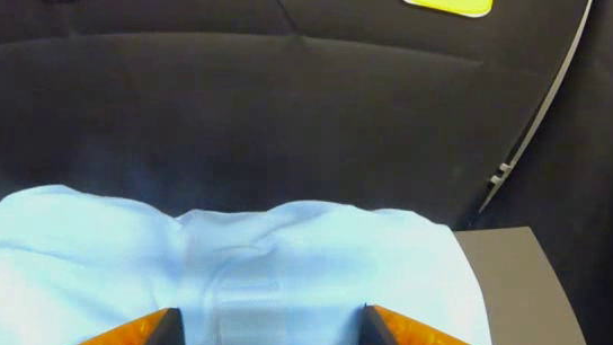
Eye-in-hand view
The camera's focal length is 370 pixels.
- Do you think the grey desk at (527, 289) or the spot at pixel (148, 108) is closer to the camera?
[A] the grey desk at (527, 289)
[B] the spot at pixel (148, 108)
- A
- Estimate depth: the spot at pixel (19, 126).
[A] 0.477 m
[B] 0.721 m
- A
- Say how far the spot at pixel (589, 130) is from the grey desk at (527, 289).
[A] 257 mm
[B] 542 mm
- B
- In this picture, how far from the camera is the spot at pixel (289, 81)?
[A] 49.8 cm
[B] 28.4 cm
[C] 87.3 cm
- A
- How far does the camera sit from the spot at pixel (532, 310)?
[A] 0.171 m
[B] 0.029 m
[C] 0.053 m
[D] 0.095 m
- A
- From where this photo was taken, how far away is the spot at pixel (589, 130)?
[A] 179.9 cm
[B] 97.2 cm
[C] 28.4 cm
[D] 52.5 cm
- D
